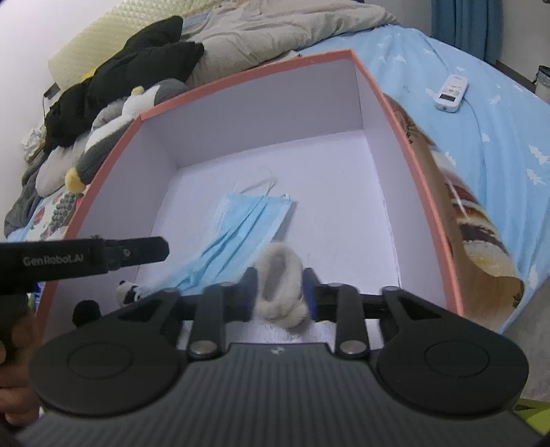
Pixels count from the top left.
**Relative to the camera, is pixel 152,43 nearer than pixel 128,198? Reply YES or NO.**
NO.

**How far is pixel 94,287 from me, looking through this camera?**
22 centimeters.

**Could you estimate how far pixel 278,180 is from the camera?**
32 centimeters.

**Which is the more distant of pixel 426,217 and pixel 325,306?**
Pixel 426,217.

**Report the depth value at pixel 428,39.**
49 centimeters.

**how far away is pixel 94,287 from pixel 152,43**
84 centimeters.

